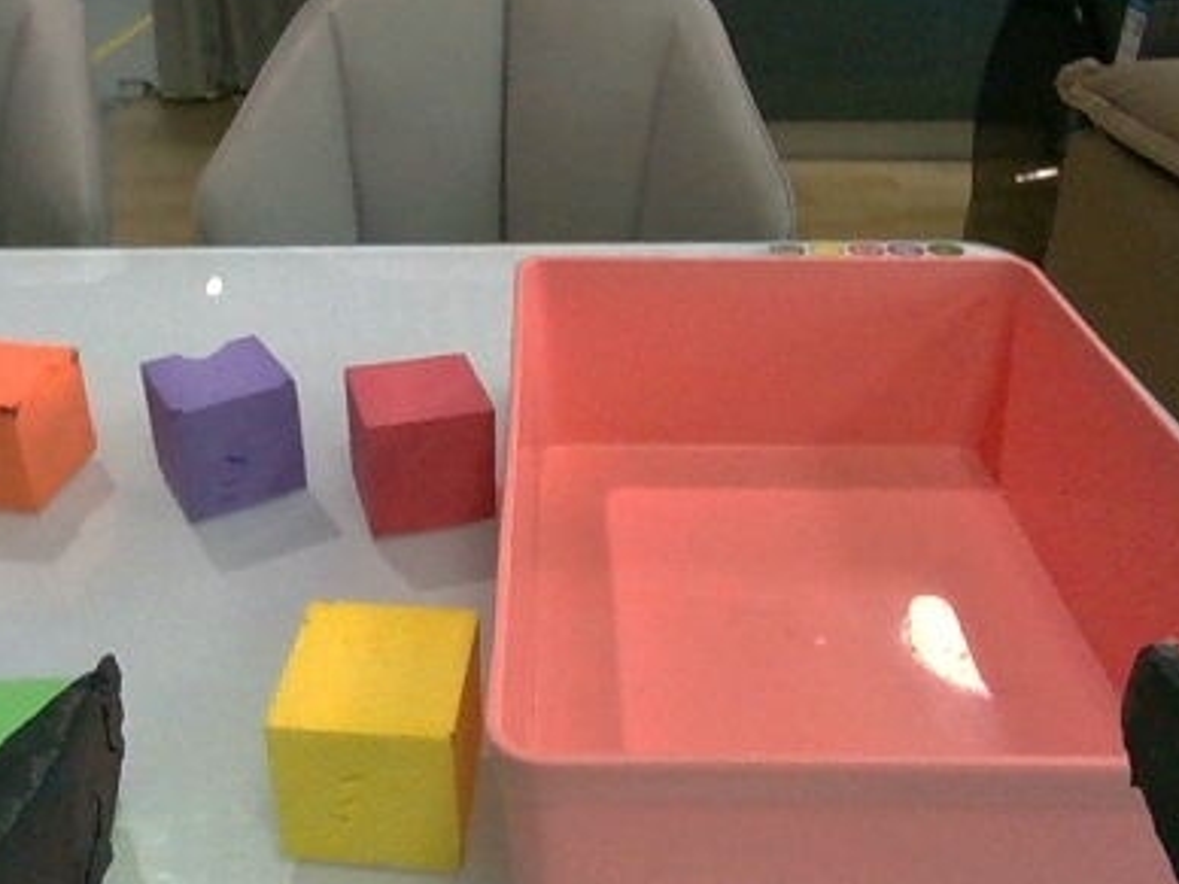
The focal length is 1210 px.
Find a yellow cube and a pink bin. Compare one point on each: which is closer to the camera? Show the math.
Yellow cube: at (375, 706), depth ≈ 37.9 cm
Pink bin: at (855, 530), depth ≈ 56.3 cm
Compare the depths: 37.9 < 56.3
Answer: yellow cube
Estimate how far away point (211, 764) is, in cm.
44.7
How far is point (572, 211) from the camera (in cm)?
106.1
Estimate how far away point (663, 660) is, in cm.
49.1
